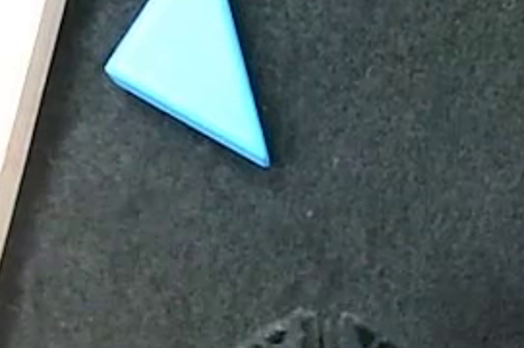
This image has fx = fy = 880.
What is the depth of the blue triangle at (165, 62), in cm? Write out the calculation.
True size ≈ 2.5 cm
Edges: (108, 77), (241, 43)
Size in the image = sqrt((241 - 108)^2 + (77 - 43)^2) = 137 px
Distance = focal length * true size / size in the image = 880 * 2.5 / 137 = 16.1 cm
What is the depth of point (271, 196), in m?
0.165
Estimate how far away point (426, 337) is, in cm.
16.2
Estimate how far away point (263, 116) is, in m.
0.167
